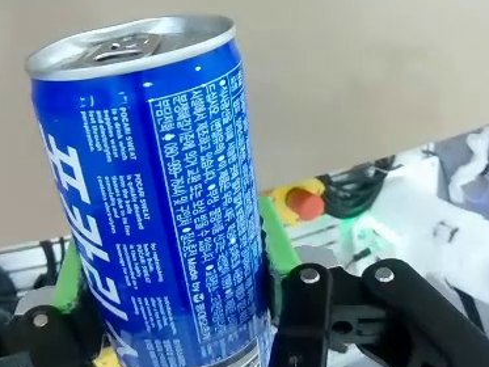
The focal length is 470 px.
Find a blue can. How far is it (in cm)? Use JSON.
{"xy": [152, 195], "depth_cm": 9.9}
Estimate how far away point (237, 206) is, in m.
0.11
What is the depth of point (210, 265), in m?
0.11
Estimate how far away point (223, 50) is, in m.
0.10
